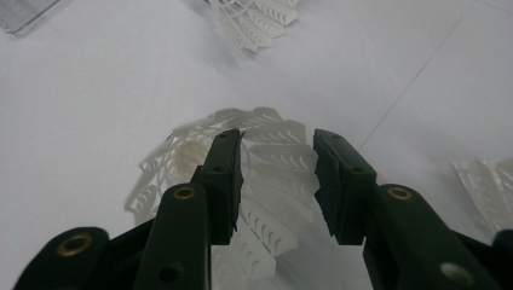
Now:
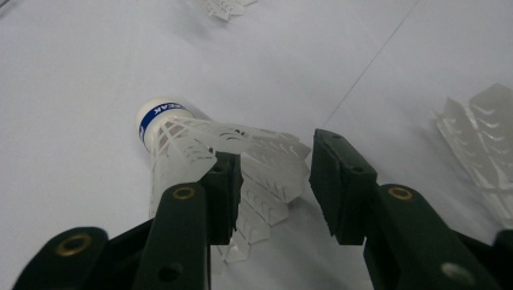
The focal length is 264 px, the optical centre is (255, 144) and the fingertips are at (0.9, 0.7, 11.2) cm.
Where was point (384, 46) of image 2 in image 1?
[406, 89]
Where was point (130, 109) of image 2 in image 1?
[159, 134]
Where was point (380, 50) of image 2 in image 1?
[403, 92]
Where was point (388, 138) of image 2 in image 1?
[410, 180]
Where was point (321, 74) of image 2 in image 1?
[345, 112]
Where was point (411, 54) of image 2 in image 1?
[434, 100]
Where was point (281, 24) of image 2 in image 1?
[308, 59]
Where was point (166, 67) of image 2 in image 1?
[195, 94]
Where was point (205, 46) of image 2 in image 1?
[233, 76]
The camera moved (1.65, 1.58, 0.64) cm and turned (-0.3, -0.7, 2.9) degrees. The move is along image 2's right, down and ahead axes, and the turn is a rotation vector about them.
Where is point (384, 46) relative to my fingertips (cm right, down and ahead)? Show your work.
Same point in image 1: (406, 89)
Lens distortion: small
Without the rotation = (406, 89) rotated by (0.3, 0.7, -2.9) degrees = (407, 79)
Shift in y = 79 - 46 = 33 px
Pixels from centre = 79 - 144 = -65 px
Depth = (focal length * move down - pixels from centre * move ahead) / shift = (264 * 1.58 - (-65) * 0.64) / 33 = (417.12 - (-41.6)) / 33 = 458.72 / 33 = 13.9 cm
Right of the camera = (x - centre x) * depth / focal length = (384 - 255) * 13.9 / 264 = 6.8 cm
Down from the camera = (y - centre y) * depth / focal length = (46 - 144) * 13.9 / 264 = -5.2 cm
Offset = (right, down, depth) - fingertips = (6.8, -5.2, 13.9) - (0.9, 0.7, 11.2) = (5.9, -5.9, 2.7) cm
Would the fingertips close on that exact spot? no
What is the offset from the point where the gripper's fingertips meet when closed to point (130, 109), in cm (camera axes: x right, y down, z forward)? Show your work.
Same point in image 1: (159, 134)
Lens distortion: small
Without the rotation = (159, 134) rotated by (0.3, 0.7, -2.9) degrees = (162, 137)
Shift in x = 162 - 130 = 32 px
Pixels from centre = 162 - 255 = -93 px
Depth = (focal length * move right - pixels from centre * move ahead) / shift = (264 * 1.65 - (-93) * 0.64) / 32 = (435.6 - (-59.52)) / 32 = 495.12 / 32 = 15.5 cm
Right of the camera = (x - centre x) * depth / focal length = (130 - 255) * 15.5 / 264 = -7.3 cm
Down from the camera = (y - centre y) * depth / focal length = (109 - 144) * 15.5 / 264 = -2.1 cm
Offset = (right, down, depth) - fingertips = (-7.3, -2.1, 15.5) - (0.9, 0.7, 11.2) = (-8.2, -2.8, 4.3) cm
Would the fingertips close on that exact spot? no
